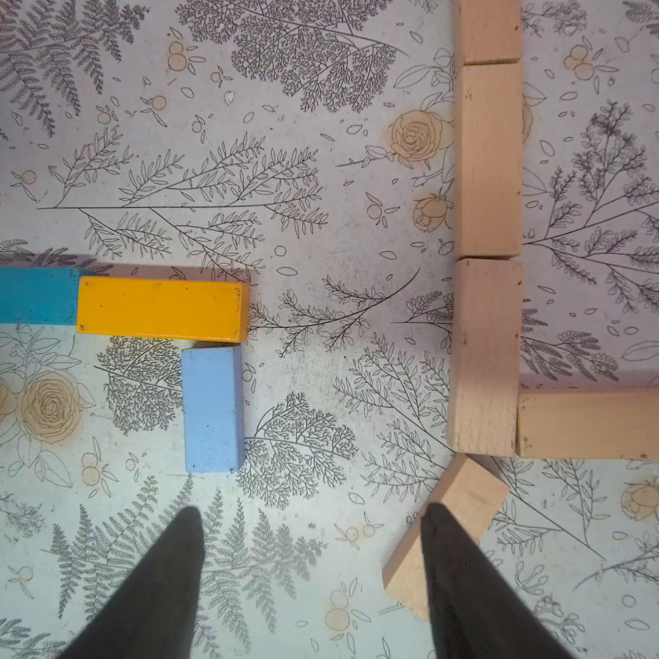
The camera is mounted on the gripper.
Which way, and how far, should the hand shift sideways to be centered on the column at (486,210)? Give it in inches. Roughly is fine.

3in right or so.

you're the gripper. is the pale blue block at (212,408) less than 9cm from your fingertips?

no

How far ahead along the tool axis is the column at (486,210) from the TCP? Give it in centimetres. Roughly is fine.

13cm.

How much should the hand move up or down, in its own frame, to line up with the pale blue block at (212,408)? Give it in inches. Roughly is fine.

It's 2in down in the gripper's frame.

